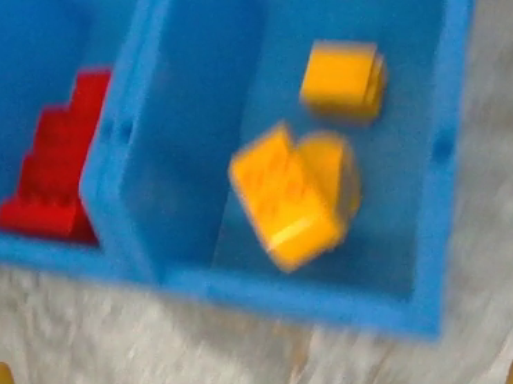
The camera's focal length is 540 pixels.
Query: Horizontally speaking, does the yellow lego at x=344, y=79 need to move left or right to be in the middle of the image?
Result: left
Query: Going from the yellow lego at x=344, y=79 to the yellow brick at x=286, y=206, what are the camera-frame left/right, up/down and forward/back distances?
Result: left: 3.7 cm, down: 7.1 cm and back: 6.8 cm
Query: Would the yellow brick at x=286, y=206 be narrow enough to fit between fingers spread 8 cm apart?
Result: yes
